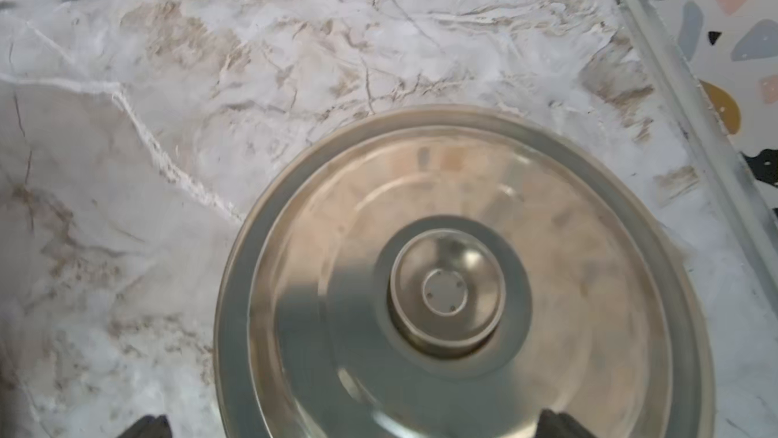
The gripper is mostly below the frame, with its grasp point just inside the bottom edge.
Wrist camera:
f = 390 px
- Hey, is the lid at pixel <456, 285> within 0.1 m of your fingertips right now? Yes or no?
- no
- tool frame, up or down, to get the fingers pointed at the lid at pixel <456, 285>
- down
